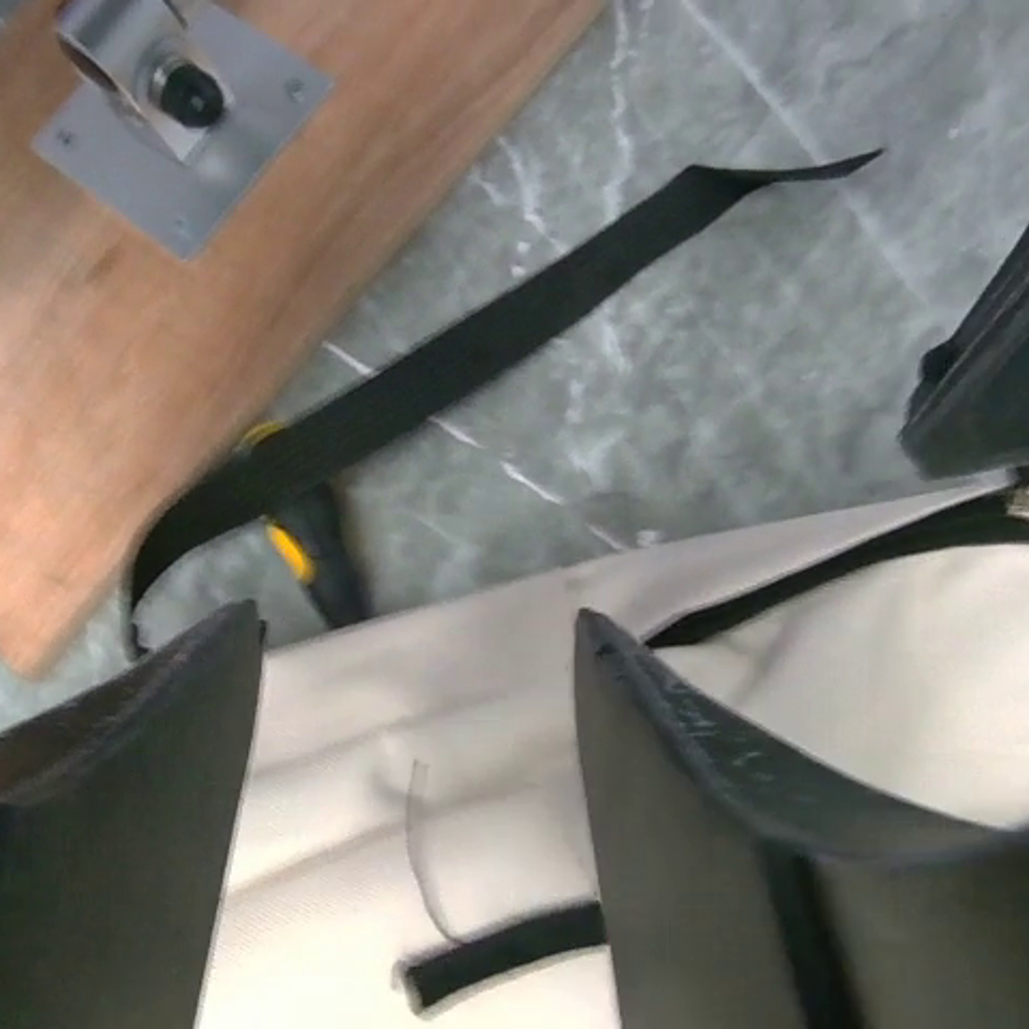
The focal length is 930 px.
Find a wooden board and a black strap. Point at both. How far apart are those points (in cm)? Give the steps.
Wooden board: pixel (5, 369), depth ≈ 39.1 cm
Black strap: pixel (522, 320), depth ≈ 37.0 cm
Difference across the image ≈ 21.8 cm
Depth difference = 39.1 - 37.0 = 2.1 cm
Distance = √(difference across the image² + depth difference²) = √(21.8² + 2.1²) = 21.9 cm
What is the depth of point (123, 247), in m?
0.392
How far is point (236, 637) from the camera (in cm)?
12.8
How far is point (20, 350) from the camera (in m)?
0.391
